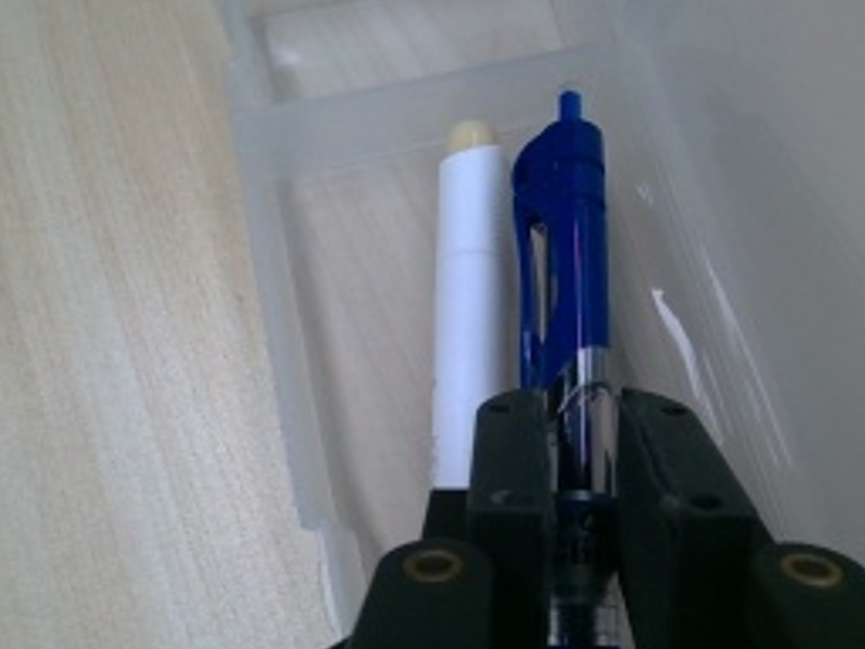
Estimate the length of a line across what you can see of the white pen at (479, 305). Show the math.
Actual size ≈ 1.2 cm
Endpoints: (437, 305), (505, 305)
Size in the image = 505 - 437 = 68 px
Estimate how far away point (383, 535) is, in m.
0.129
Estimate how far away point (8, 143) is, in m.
0.150
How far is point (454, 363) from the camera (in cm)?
11.0
